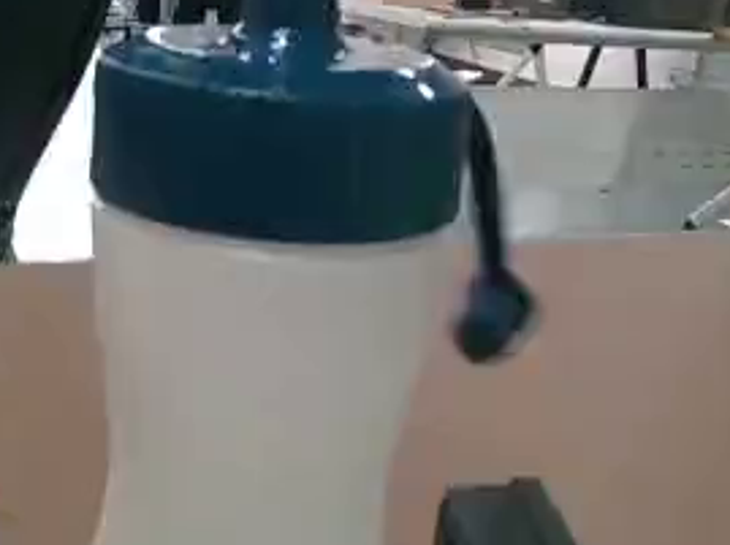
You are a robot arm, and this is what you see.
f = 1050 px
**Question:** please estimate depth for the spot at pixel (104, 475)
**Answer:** About 13.3 in

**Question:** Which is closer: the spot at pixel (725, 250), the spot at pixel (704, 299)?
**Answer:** The spot at pixel (704, 299)

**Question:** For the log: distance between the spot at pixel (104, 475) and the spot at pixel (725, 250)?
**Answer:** About 18.3 in

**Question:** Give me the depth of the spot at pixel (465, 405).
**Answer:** About 16.5 in

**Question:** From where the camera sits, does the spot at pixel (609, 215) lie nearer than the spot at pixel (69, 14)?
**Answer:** No

